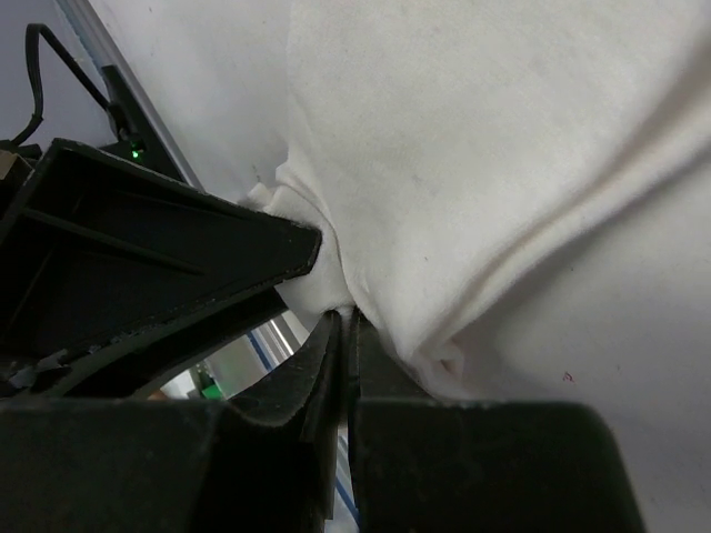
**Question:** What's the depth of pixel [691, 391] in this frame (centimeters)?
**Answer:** 7.0 cm

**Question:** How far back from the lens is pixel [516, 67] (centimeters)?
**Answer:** 7.3 cm

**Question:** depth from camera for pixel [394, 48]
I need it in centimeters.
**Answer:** 9.2 cm

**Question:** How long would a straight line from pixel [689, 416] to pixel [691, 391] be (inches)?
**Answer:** 0.2 in

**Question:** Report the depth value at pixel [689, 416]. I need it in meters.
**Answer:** 0.073 m

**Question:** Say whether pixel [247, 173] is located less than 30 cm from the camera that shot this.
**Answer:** yes

